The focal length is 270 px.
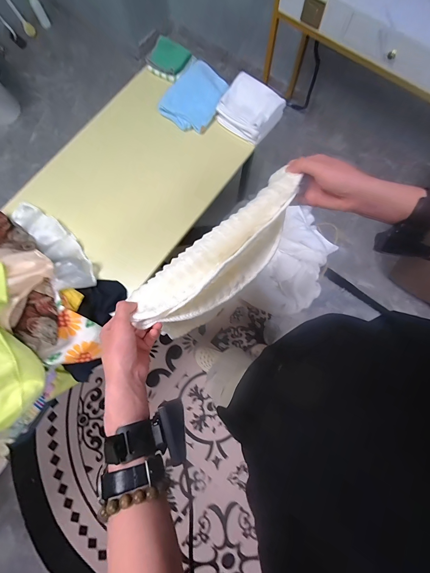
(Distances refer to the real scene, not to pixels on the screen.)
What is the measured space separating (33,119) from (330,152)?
210.3 centimetres

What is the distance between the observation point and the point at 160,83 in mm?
958

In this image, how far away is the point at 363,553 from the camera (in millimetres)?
253

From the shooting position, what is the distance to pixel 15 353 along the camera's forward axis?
576mm

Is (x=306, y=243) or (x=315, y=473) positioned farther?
(x=306, y=243)

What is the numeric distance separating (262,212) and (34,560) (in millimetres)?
1847

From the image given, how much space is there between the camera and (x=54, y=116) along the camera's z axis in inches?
74.46

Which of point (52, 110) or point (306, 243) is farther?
point (52, 110)

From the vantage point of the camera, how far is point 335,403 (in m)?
0.354

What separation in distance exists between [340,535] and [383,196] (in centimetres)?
40.4

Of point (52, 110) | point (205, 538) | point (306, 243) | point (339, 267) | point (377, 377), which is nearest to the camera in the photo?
point (377, 377)

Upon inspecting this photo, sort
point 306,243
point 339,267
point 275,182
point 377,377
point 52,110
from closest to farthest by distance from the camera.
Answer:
point 377,377
point 275,182
point 306,243
point 339,267
point 52,110

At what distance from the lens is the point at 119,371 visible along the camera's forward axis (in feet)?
1.059

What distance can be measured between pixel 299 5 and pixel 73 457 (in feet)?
7.384

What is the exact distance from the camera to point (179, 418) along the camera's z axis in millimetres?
337

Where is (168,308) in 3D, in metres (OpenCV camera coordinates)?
(-0.067, 0.032, 0.382)

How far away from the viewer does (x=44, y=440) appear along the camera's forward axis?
1.335 m

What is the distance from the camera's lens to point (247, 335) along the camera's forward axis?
146.9 centimetres

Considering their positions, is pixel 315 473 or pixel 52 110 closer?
pixel 315 473

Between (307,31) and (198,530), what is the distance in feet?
7.505

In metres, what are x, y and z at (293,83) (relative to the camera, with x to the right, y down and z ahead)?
(0.541, -1.388, 1.823)

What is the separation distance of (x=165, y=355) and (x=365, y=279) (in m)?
1.227

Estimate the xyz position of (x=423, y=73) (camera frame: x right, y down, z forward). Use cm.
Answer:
(78.1, -79.6, 99.6)
